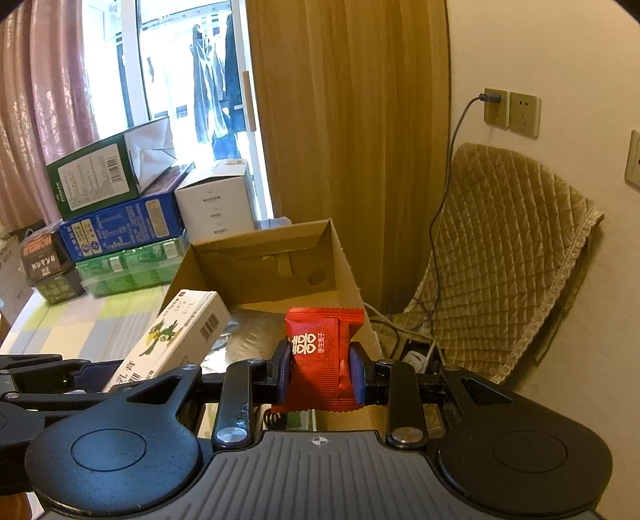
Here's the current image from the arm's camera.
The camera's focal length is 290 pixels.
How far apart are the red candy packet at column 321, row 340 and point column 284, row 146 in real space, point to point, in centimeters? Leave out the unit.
61.4
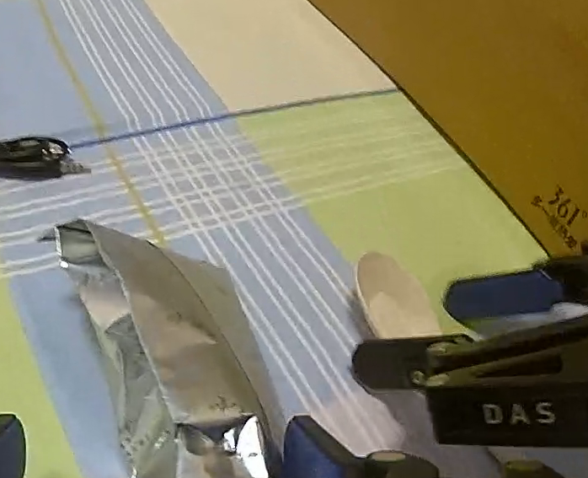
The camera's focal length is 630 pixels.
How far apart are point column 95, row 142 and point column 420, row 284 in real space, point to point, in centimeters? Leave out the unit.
17.6
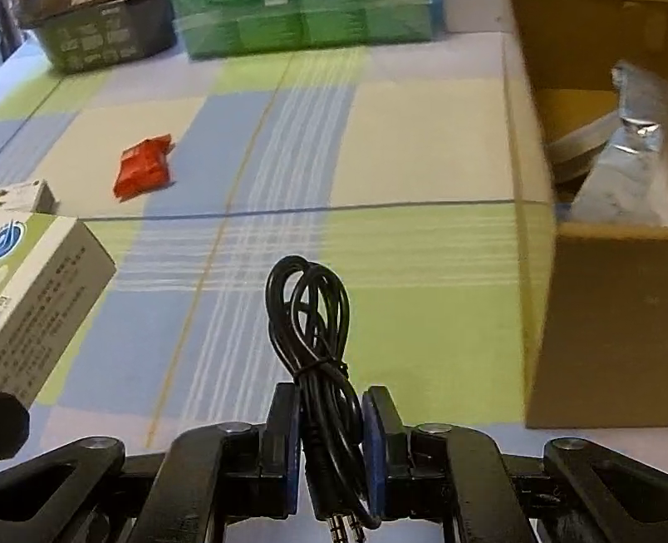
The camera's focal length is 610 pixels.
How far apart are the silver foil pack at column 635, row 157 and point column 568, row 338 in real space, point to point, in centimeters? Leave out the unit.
12.4
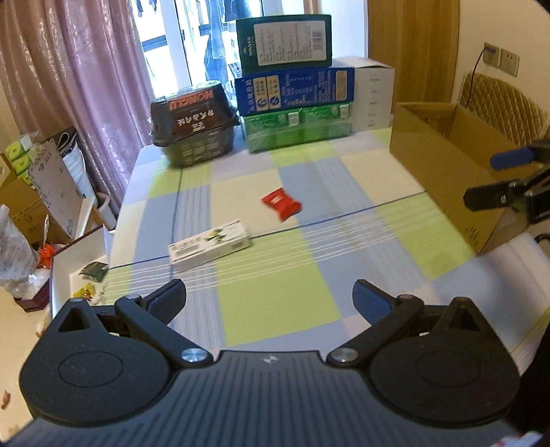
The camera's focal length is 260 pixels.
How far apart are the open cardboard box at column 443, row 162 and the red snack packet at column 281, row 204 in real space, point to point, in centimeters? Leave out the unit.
30.7
